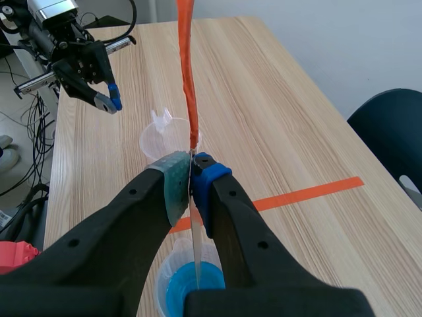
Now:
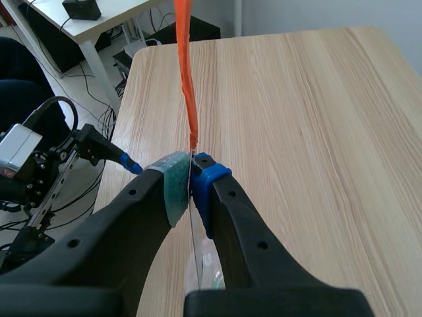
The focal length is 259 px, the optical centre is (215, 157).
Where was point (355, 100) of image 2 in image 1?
[244, 61]
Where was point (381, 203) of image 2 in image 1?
[262, 116]
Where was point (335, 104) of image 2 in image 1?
[231, 64]
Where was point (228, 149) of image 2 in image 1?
[158, 96]
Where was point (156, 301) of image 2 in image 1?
[119, 189]
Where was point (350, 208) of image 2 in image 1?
[244, 120]
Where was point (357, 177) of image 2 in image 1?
[247, 104]
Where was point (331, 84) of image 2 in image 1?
[228, 53]
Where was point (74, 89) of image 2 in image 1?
out of view
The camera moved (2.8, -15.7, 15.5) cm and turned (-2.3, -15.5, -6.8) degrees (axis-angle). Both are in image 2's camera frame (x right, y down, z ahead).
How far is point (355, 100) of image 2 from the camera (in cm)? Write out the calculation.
In image 1: (244, 61)
Lens distortion: small
Corrected for the turn = (244, 61) rotated by (2.3, 15.5, 6.8) degrees = (333, 50)
Parallax in y = 50 - 100 = -50 px
Pixels from centre = 50 - 157 = -107 px
Depth = (focal length × move down - pixels from centre × move ahead) / parallax = (259 × (-15.7) - (-107) × 15.5) / (-50) = (-4066.3 - (-1658.5)) / (-50) = -2407.8 / (-50) = 48.2 cm
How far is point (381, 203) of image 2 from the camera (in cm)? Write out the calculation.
In image 1: (262, 116)
Lens distortion: small
Corrected for the turn = (262, 116) rotated by (2.3, 15.5, 6.8) degrees = (347, 112)
Parallax in y = 112 - 203 = -91 px
Pixels from centre = 112 - 157 = -45 px
Depth = (focal length × move down - pixels from centre × move ahead) / parallax = (259 × (-15.7) - (-45) × 15.5) / (-91) = (-4066.3 - (-697.5)) / (-91) = -3368.8 / (-91) = 37.0 cm
